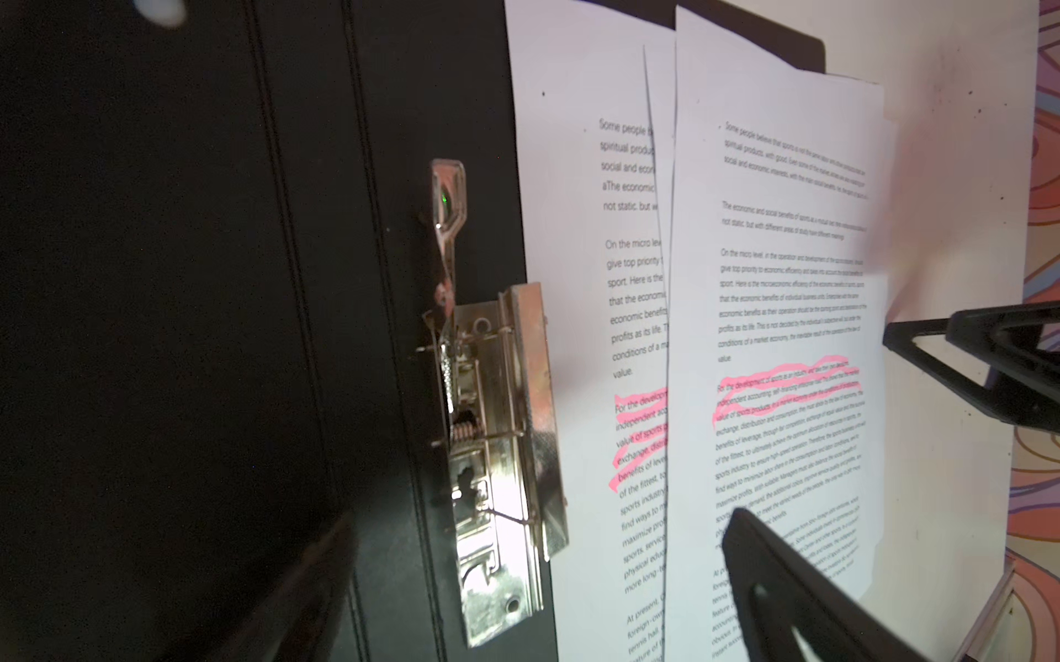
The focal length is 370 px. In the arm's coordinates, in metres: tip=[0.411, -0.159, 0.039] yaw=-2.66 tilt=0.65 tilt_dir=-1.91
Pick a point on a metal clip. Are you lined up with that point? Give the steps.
Metal clip: pixel (487, 338)
Where the gripper would land, going straight down: (496, 505)
Error right in the image: about -0.005 m
Error up in the image: about 0.048 m
Image right, in the arm's axes = (cos(yaw), sin(yaw)) = (cos(-2.66), sin(-2.66)) = (-0.886, -0.463)
Image up, in the arm's axes = (-sin(yaw), cos(yaw)) = (0.463, -0.886)
Move = error right * image right + error up * image up = -0.005 * (-0.886, -0.463) + 0.048 * (0.463, -0.886) = (0.027, -0.040) m
Target = tip + move = (0.411, -0.159) + (0.027, -0.040) = (0.438, -0.199) m
Distance to move = sqrt(0.027^2 + (-0.040)^2) = 0.048 m
Lined up (within 0.02 m)? 0.048 >= 0.02, so no
